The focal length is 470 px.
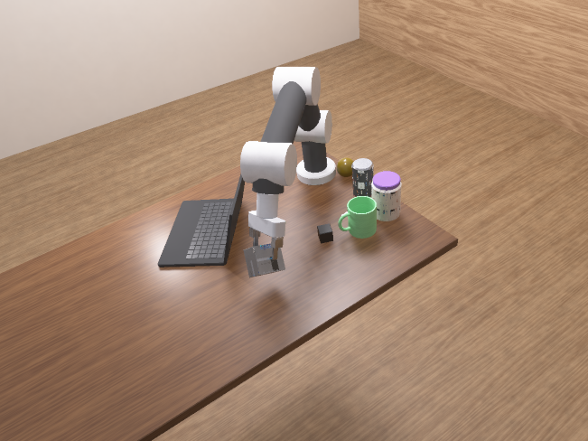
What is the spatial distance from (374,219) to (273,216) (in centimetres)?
33.5

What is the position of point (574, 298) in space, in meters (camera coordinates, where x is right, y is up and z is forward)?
(1.336, -0.373, 2.237)

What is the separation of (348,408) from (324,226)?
0.96 metres

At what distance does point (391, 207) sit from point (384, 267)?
202 millimetres

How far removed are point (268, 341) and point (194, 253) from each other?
40.1cm

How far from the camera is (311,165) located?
160.5 cm

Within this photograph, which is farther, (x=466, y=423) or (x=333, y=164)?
(x=466, y=423)

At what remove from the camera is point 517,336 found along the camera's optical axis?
6.945ft

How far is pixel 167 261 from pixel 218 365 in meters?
0.41

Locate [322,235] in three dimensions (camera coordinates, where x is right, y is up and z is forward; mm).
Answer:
(81, -43, 1377)

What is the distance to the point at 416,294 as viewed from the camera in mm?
2369

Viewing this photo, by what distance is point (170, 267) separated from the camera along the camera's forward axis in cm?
139.5

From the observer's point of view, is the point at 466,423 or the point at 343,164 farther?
the point at 466,423

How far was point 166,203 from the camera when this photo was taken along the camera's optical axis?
164.4 centimetres

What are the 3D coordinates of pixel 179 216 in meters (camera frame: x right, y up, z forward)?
(-0.380, 0.014, 1.560)

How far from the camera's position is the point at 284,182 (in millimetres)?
1145

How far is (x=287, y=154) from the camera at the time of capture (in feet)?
3.71

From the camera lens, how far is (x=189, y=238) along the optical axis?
147.0 cm

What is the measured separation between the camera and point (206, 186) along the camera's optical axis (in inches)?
66.74

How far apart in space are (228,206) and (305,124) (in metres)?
0.37
